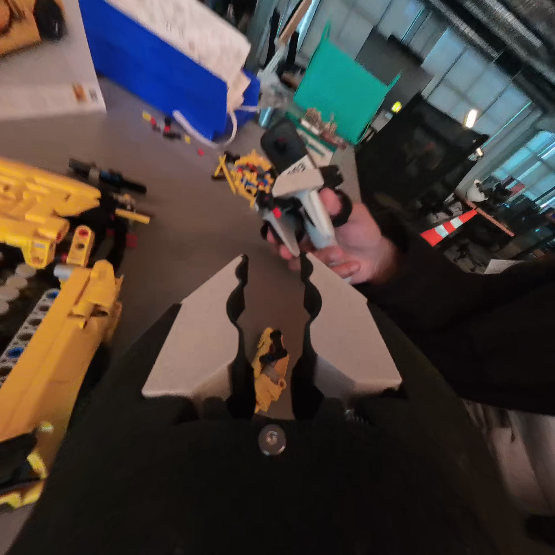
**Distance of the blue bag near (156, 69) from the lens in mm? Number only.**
381

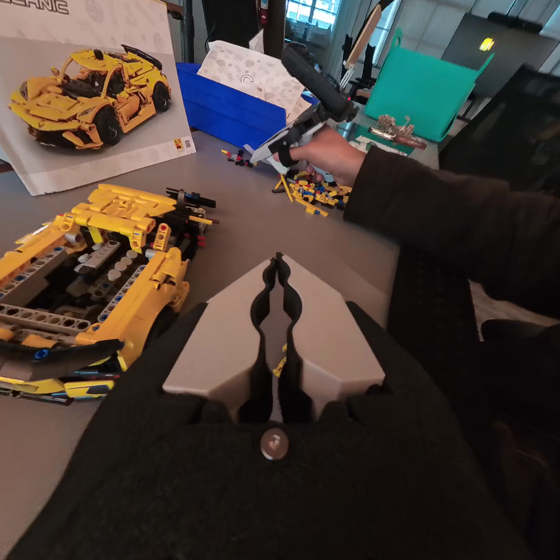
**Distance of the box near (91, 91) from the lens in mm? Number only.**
289

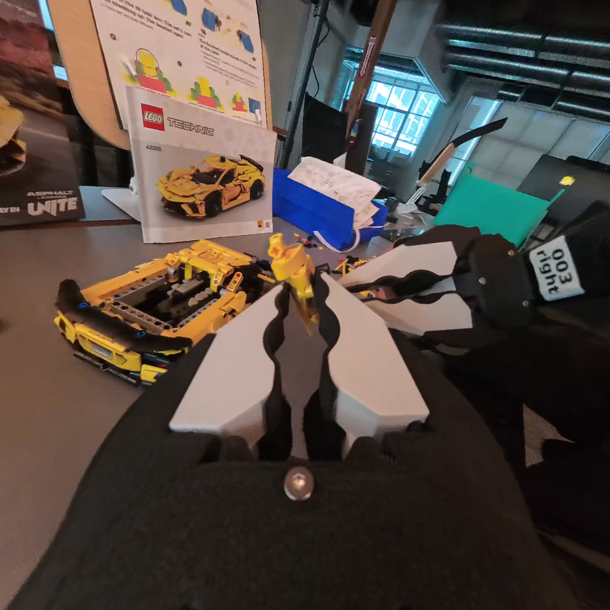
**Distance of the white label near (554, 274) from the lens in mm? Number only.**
175

